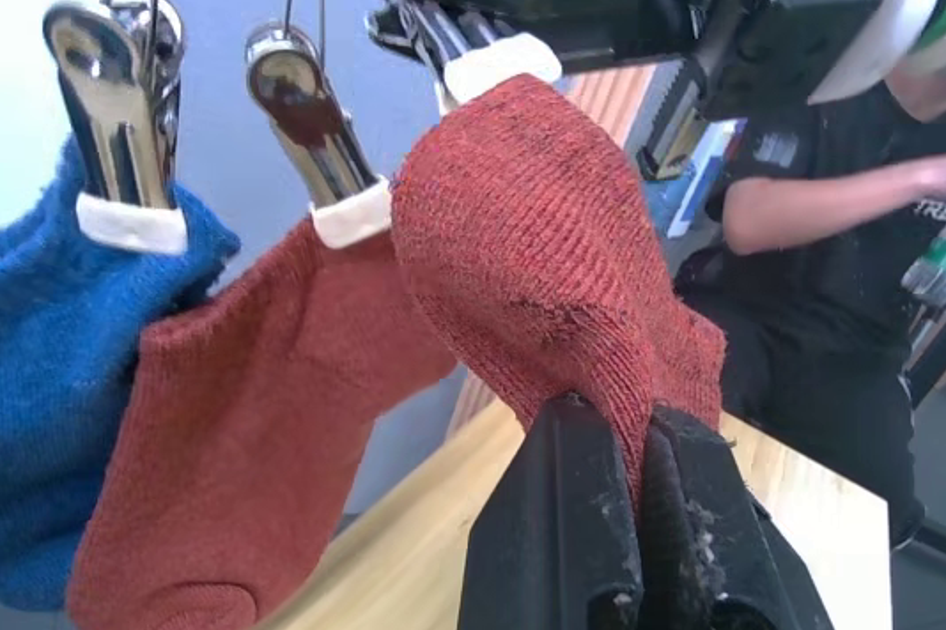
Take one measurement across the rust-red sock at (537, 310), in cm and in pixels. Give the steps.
Real size ≈ 3.4 cm
Opposite edges: (473, 369), (646, 212)
Apparent size = sqrt((646 - 473)^2 + (369 - 212)^2) = 234 px
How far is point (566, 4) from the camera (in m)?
0.14
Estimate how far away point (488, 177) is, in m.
0.09
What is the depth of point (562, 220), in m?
0.09
